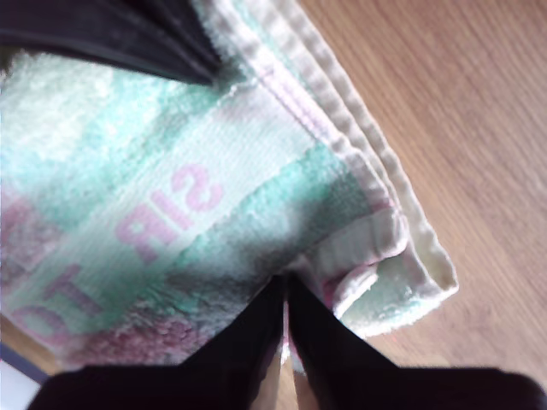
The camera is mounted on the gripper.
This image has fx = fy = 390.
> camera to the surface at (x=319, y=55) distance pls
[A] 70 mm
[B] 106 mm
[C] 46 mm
[B] 106 mm
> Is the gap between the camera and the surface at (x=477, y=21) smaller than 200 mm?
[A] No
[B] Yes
[B] Yes
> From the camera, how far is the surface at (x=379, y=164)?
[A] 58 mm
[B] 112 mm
[B] 112 mm
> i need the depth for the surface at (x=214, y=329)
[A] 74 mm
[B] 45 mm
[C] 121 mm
[C] 121 mm
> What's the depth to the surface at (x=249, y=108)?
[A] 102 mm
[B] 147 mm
[A] 102 mm
